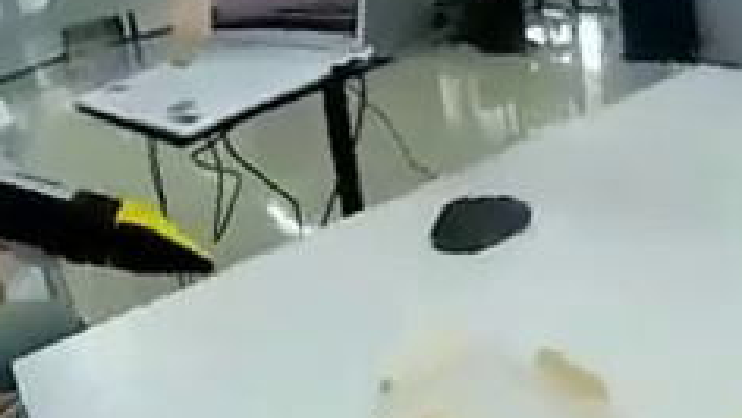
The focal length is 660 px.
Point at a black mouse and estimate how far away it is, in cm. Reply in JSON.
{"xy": [476, 224], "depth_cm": 60.0}
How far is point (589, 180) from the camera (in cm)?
69.0
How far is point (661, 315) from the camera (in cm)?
44.2
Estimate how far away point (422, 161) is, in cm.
297.6
